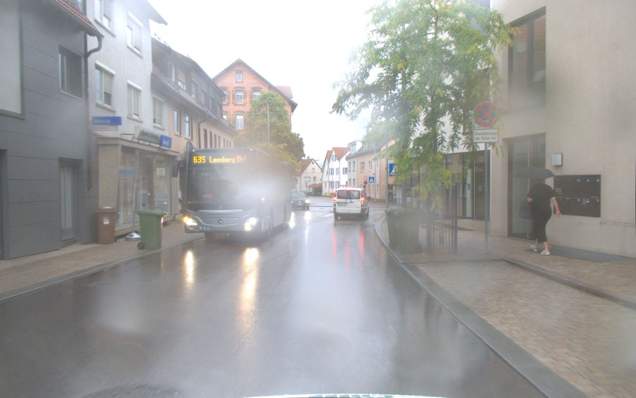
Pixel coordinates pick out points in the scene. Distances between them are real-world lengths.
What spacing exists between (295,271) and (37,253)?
667cm

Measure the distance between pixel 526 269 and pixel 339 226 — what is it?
65.6 ft

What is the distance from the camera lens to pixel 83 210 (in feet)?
51.9

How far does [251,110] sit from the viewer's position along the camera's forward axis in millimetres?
64763

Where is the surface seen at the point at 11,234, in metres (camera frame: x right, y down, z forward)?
(-6.93, 0.82, 11.88)

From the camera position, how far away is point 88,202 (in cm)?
1616

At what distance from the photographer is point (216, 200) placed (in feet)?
57.0

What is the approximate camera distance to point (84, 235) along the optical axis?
1589cm

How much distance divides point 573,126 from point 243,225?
9.90 metres

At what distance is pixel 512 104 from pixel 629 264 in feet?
21.4

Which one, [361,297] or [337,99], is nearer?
[361,297]

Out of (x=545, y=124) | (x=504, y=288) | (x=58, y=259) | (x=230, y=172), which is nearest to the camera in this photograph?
(x=504, y=288)

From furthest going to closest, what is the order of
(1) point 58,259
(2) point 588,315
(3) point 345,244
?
(3) point 345,244, (1) point 58,259, (2) point 588,315

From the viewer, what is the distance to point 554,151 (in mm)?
13675

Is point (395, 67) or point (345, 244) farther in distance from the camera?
point (345, 244)

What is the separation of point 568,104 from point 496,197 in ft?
12.2

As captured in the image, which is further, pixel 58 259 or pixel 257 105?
pixel 257 105

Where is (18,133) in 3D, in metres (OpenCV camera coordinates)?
(-6.89, -1.35, 12.11)

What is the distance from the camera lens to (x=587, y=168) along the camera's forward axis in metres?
12.6

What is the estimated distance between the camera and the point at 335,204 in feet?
103

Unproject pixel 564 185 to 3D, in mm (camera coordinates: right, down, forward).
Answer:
(5947, -238, 13195)

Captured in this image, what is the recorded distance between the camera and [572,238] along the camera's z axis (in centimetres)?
1307

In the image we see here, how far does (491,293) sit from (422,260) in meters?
4.43
